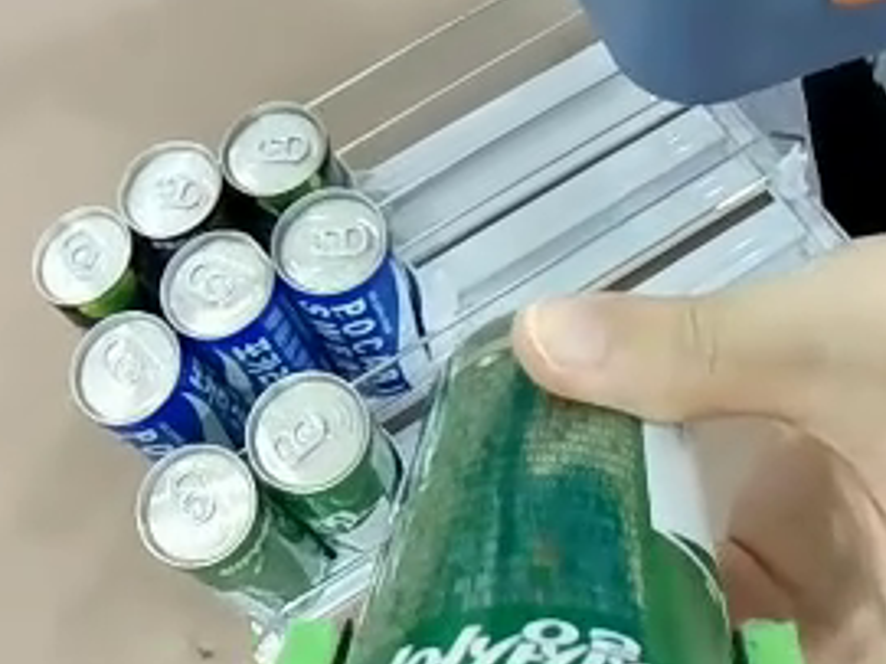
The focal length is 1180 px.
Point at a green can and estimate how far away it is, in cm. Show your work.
Pixel: (204, 518)
Endpoints: (189, 570), (263, 496)
Size in the image = sqrt((263 - 189)^2 + (570 - 496)^2) = 105 px
Physical size ≈ 4.3 cm
Distance from the camera = focal length * physical size / size in the image = 1180 * 4.3 / 105 = 48.3 cm
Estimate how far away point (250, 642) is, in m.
0.580
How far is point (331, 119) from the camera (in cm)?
69.1
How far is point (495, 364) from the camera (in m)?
0.193
